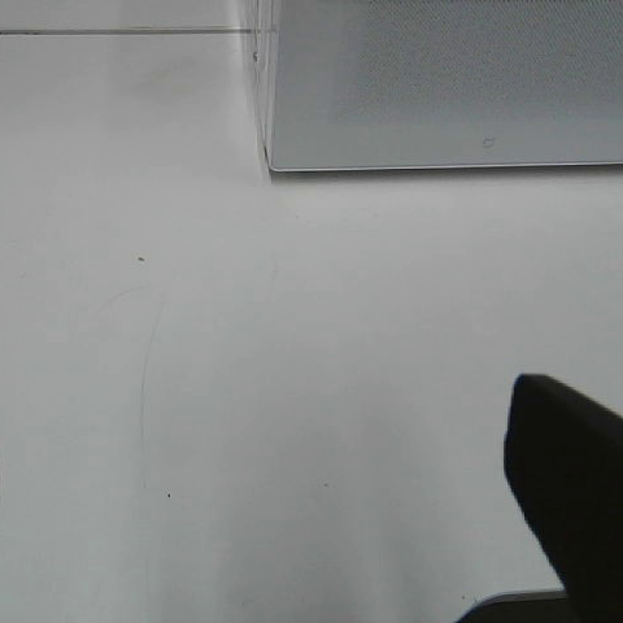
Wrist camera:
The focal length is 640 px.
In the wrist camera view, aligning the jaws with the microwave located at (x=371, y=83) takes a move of 0.096 m right and 0.041 m up.
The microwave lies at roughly 0.482 m from the camera.
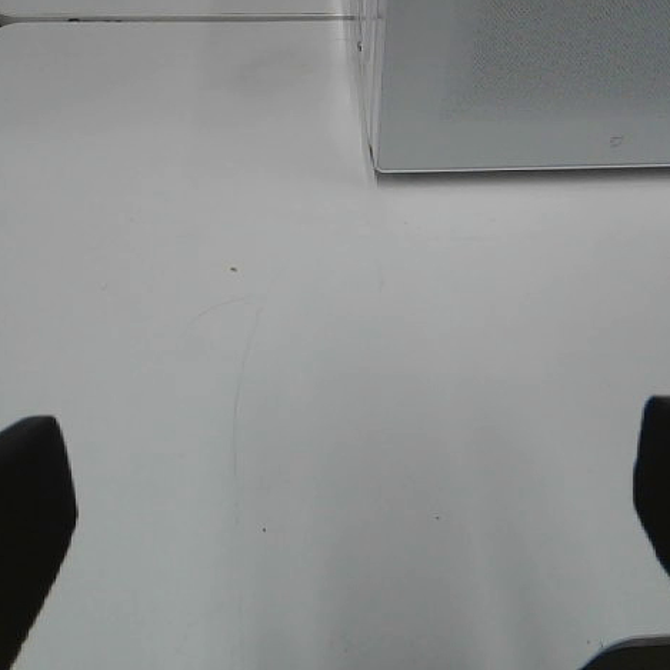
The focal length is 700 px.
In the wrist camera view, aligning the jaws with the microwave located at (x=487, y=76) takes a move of 0.096 m right and 0.041 m up.
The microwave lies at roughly 0.482 m from the camera.
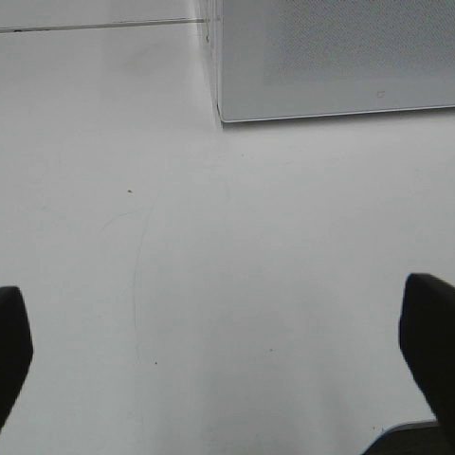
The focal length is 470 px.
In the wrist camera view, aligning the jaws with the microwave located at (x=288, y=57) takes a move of 0.080 m right and 0.045 m up.
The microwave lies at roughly 0.480 m from the camera.
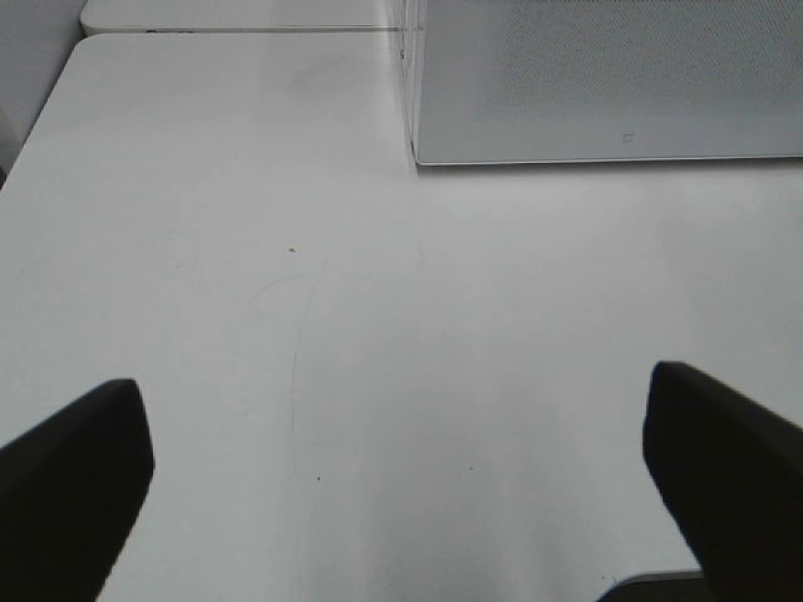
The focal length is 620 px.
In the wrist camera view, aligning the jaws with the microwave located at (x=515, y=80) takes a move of 0.096 m right and 0.041 m up.
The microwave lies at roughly 0.482 m from the camera.
